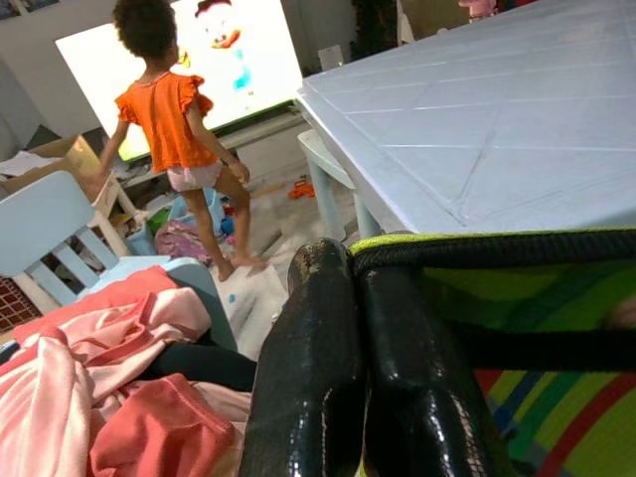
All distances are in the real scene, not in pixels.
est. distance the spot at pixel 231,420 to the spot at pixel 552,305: 12 inches
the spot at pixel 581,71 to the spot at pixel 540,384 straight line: 19 inches
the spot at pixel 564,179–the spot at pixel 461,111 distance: 8 inches
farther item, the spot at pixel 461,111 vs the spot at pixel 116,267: the spot at pixel 116,267
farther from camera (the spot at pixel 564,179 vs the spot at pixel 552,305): the spot at pixel 564,179
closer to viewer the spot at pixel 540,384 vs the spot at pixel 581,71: the spot at pixel 540,384
